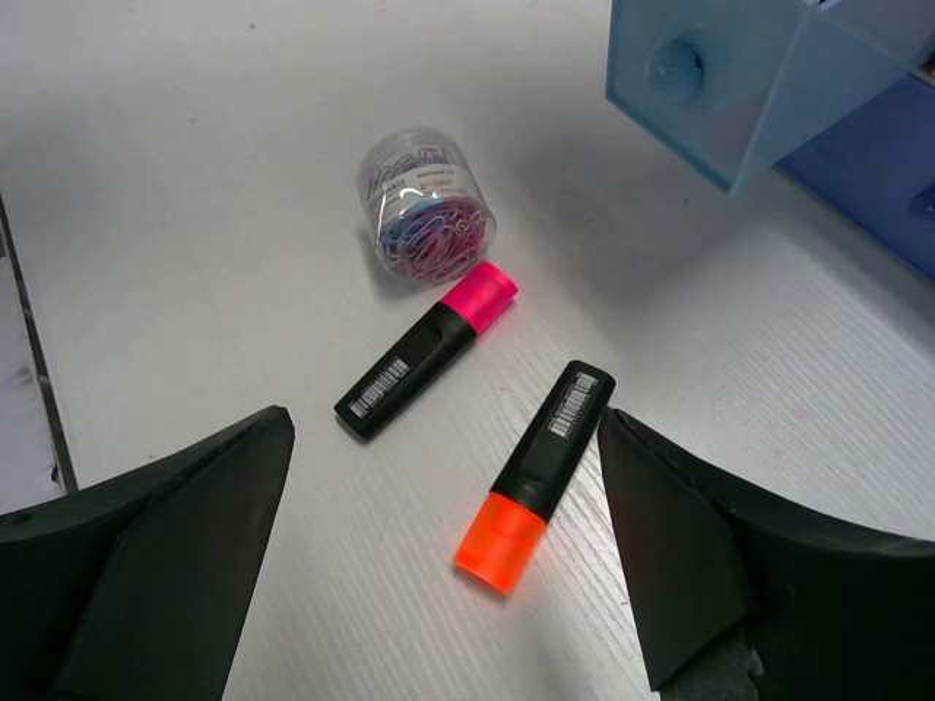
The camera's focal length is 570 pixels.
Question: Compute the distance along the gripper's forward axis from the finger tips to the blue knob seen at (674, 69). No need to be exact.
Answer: 11 cm

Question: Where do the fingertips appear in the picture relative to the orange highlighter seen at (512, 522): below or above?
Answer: above

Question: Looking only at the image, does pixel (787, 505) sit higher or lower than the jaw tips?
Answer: lower

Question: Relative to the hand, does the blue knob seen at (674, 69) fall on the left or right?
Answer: right

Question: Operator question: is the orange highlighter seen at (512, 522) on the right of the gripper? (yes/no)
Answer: yes

